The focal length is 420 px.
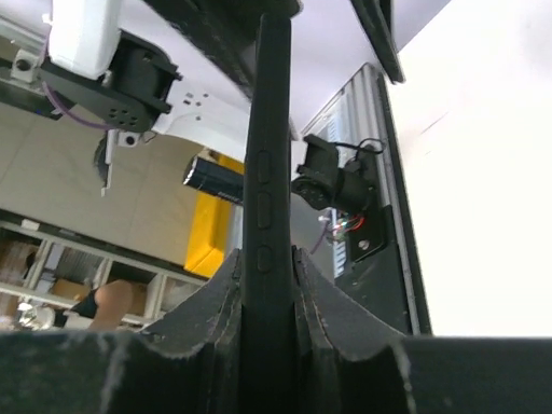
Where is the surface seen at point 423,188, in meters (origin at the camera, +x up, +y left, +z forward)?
(0.025, -0.194, 0.552)

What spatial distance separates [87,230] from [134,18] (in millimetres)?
2173

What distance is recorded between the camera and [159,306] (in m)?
2.781

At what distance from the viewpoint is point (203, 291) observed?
0.099 meters

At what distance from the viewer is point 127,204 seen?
110.48 inches

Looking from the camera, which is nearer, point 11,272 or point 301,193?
point 301,193

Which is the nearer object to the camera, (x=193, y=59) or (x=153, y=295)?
(x=193, y=59)

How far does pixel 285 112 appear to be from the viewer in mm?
118

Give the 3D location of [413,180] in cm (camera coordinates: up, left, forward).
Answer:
(3.6, -18.8, 57.4)

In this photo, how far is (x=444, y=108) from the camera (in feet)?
1.869

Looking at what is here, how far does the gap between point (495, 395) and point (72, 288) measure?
293.9 cm

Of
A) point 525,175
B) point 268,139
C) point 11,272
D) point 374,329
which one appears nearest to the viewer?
point 374,329

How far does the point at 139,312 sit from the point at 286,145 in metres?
2.923

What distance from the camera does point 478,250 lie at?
445 millimetres

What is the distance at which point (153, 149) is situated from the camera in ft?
10.016

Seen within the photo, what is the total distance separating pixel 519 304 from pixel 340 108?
1.778ft

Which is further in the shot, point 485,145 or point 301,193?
point 301,193

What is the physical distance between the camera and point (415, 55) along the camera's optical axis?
676mm

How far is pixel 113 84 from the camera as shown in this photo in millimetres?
460

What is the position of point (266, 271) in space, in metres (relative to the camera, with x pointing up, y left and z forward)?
(-0.015, 0.002, 0.096)

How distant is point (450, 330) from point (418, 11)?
1.710 ft

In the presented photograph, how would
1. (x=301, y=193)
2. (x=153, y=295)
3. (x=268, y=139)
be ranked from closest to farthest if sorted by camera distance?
(x=268, y=139), (x=301, y=193), (x=153, y=295)

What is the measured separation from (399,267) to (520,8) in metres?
0.356
